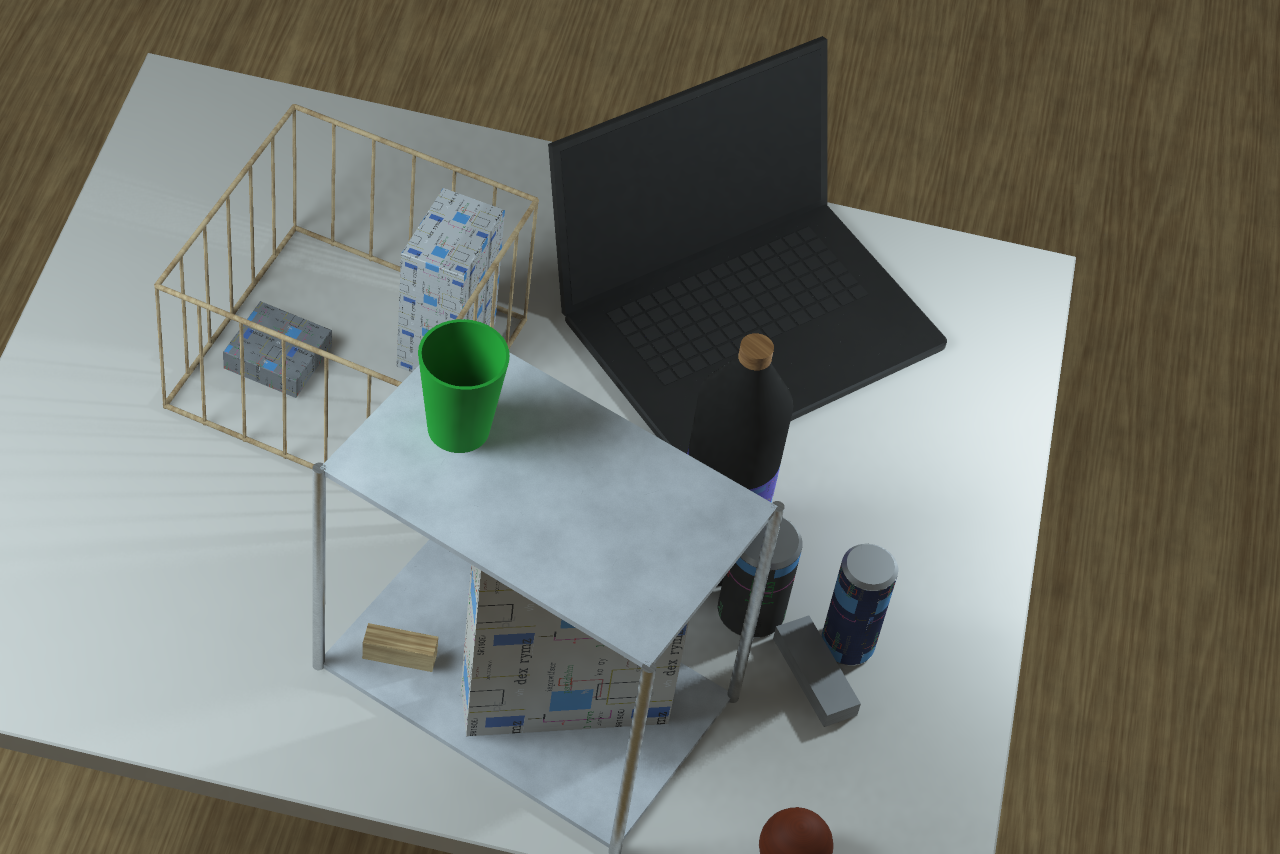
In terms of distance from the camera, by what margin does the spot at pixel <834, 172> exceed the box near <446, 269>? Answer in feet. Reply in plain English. The depth of the spot at pixel <834, 172> minus the depth of the box near <446, 269> comes out to 5 ft.
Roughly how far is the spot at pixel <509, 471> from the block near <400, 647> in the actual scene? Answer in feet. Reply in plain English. The distance of the spot at pixel <509, 471> from the block near <400, 647> is about 1 ft.
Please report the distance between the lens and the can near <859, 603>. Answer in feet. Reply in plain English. The can near <859, 603> lies at roughly 8 ft from the camera.
